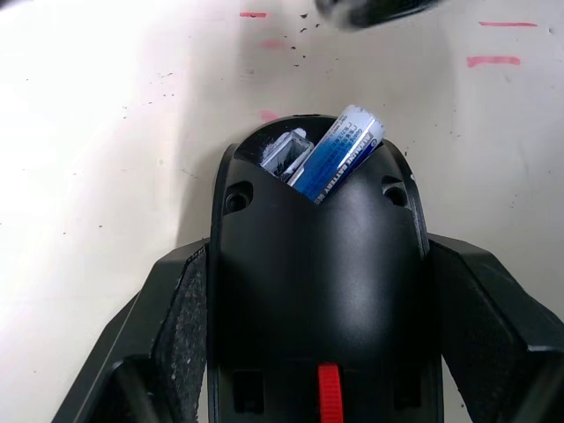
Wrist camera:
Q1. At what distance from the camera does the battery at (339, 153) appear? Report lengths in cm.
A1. 9.1 centimeters

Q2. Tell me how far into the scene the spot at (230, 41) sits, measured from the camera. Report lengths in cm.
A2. 13.8 centimeters

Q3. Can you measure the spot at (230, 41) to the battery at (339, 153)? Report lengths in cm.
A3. 7.9 centimeters

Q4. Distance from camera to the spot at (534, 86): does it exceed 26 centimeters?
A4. nope

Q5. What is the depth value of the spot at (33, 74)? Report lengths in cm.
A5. 13.3 centimeters

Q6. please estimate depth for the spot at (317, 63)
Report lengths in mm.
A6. 133 millimeters

